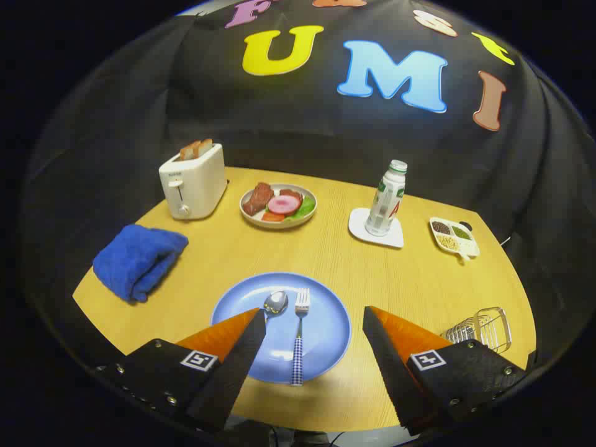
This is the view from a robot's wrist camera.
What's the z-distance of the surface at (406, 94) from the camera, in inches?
17 inches
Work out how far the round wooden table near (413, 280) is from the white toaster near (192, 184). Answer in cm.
53 centimeters
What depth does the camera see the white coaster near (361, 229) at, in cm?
46 centimeters
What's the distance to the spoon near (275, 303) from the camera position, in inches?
11 inches
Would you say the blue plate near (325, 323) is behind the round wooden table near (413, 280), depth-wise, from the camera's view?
No
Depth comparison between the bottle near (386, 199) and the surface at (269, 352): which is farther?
The bottle near (386, 199)
